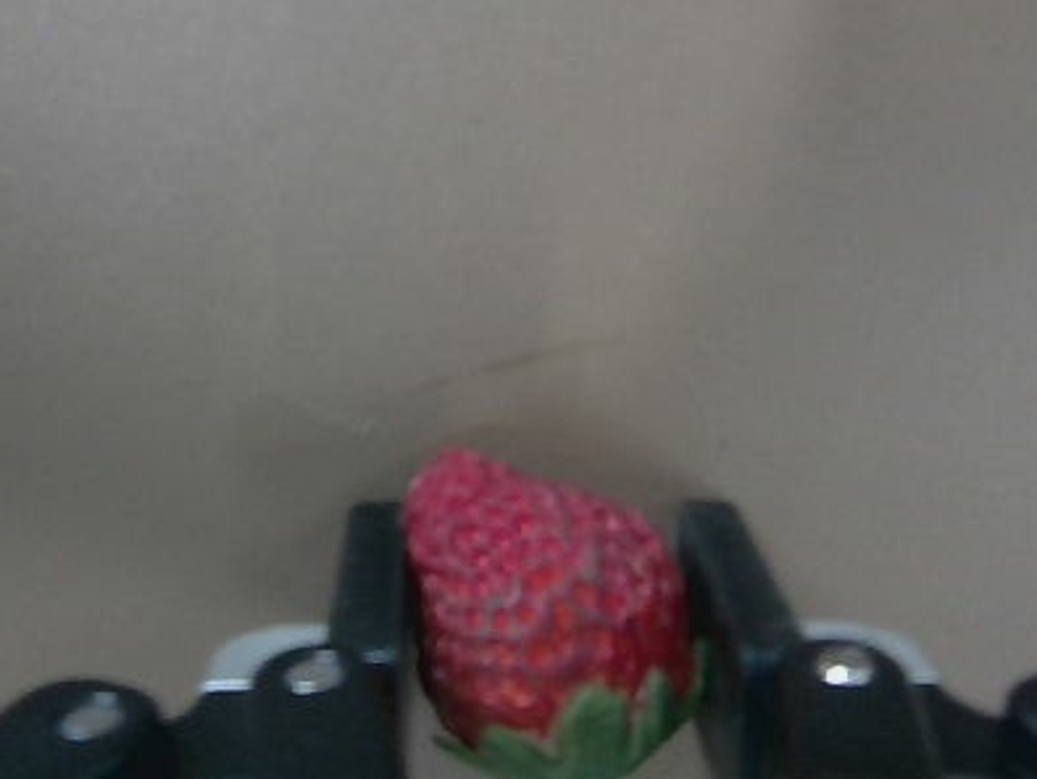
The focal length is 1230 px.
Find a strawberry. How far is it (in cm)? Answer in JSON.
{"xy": [556, 653], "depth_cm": 12.6}
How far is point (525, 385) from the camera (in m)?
0.142
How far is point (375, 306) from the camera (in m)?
0.139
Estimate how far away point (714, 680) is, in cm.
13.4
